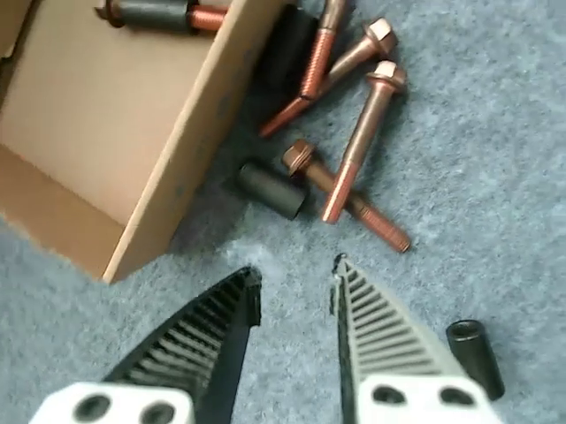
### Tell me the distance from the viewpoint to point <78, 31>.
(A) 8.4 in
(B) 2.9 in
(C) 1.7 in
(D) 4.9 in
(A) 8.4 in

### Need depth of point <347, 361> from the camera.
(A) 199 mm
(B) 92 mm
(B) 92 mm

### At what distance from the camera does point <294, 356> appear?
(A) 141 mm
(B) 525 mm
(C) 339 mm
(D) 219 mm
(D) 219 mm

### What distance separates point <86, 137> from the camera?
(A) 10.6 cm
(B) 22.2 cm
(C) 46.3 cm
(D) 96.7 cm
(B) 22.2 cm

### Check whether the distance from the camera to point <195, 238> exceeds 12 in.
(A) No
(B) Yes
(A) No

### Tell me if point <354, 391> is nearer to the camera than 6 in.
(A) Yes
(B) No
(A) Yes

